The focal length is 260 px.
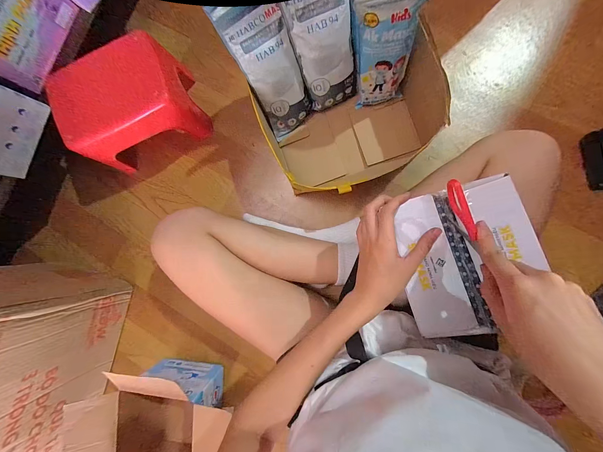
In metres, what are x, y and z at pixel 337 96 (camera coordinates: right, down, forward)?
(0.075, -0.269, 0.531)

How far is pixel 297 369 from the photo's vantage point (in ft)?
1.076

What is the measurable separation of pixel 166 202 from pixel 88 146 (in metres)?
0.181

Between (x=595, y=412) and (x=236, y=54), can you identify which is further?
(x=236, y=54)

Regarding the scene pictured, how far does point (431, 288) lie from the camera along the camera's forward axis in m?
0.329

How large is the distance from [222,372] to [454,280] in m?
0.517

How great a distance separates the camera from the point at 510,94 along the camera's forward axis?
51.4 centimetres

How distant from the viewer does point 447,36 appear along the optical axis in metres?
0.520

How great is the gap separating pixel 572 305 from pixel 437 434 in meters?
0.142

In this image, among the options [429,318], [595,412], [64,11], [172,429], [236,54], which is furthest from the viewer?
[172,429]

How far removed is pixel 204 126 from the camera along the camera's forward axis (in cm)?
56.7

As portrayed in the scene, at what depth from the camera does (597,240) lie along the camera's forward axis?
0.485m

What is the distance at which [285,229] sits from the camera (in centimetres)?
50.9

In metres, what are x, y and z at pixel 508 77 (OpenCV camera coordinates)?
(0.415, -0.298, 0.512)

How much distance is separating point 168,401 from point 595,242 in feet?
3.048

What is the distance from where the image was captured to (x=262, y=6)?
370 mm

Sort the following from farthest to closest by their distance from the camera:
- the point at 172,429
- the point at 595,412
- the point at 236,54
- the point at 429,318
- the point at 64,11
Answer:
the point at 172,429, the point at 64,11, the point at 236,54, the point at 429,318, the point at 595,412

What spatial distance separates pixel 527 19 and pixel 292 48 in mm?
485

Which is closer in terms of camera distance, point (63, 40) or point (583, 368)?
point (583, 368)

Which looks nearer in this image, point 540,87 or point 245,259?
point 245,259

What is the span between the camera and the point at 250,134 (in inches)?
22.88

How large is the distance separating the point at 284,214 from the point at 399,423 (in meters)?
0.429

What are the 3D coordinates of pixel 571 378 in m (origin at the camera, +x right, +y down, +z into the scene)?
(0.195, 0.111, 0.184)
